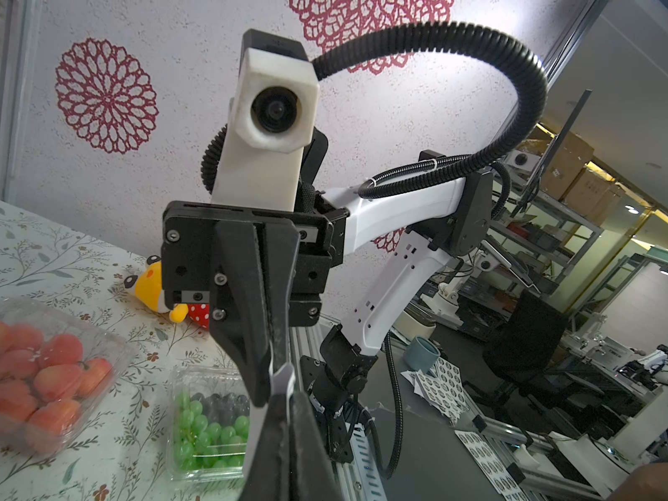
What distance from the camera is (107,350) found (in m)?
0.321

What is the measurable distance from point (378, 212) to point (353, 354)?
0.250 meters

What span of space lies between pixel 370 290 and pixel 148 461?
1.195 feet

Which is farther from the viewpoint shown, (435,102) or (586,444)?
(586,444)

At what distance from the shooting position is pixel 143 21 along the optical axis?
1.622 feet

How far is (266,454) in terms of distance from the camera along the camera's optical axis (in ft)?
0.206

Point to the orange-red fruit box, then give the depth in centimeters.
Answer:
(13,373), 24.3 centimeters

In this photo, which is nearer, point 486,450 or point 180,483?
point 180,483

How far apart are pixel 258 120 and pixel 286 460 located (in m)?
0.118

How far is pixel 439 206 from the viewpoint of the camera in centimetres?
37.5

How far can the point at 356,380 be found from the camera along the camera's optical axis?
1.538 ft

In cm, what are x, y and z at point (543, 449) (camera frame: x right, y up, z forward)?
(54.2, -49.0, 82.8)

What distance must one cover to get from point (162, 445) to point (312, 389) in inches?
10.00

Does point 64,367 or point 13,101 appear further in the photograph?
point 13,101

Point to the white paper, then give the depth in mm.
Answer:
[282,377], 100 mm

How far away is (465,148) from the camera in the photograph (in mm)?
741

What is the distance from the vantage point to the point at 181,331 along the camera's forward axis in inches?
19.10

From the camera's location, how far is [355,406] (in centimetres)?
49.4

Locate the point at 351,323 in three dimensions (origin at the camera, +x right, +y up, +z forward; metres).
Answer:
(0.024, -0.113, 0.474)
